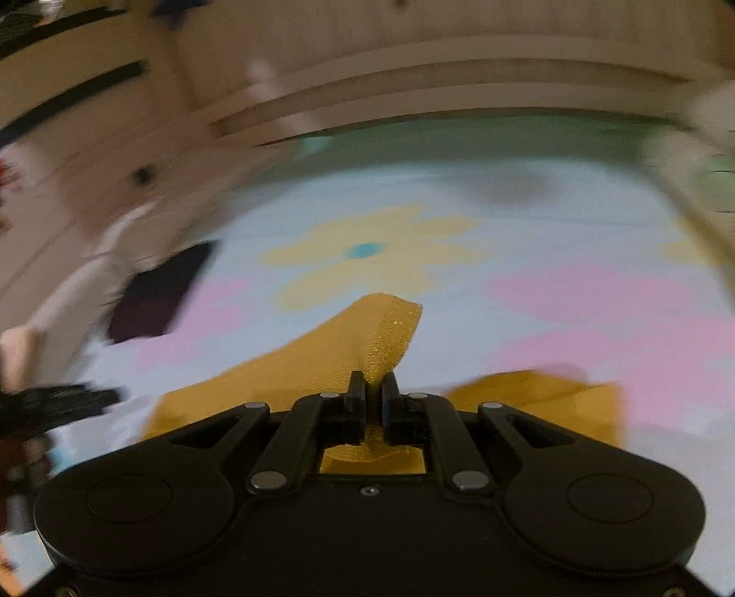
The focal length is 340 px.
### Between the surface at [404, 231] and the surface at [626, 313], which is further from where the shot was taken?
surface at [404, 231]

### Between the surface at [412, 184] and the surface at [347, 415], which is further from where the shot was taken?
surface at [412, 184]

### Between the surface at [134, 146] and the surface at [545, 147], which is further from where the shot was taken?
surface at [134, 146]

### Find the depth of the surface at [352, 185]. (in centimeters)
69.1

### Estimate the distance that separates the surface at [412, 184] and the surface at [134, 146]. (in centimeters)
90.0

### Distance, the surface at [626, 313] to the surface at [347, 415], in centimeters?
33.6

